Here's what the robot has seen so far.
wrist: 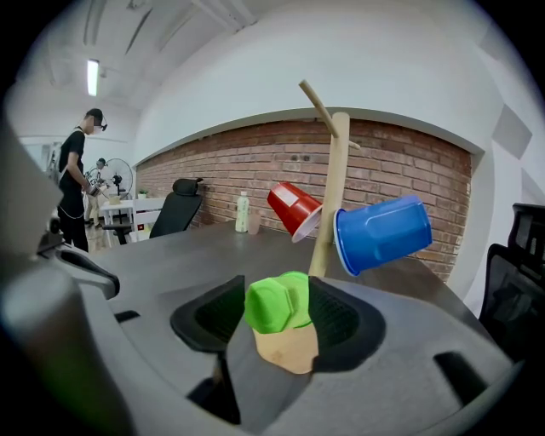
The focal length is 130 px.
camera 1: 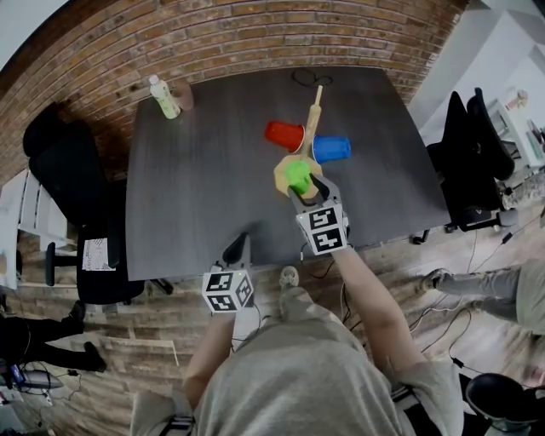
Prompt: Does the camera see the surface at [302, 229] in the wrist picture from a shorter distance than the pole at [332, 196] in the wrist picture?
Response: no

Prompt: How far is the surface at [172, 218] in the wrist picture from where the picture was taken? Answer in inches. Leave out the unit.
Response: 34.6

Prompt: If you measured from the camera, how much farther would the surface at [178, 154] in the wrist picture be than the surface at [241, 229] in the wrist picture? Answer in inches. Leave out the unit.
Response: 23.4

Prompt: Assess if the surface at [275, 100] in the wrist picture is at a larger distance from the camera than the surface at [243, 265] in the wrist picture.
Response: yes

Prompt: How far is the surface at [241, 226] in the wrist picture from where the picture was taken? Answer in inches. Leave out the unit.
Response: 26.7

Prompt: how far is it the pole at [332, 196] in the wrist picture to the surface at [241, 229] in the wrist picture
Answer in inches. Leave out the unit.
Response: 23.7

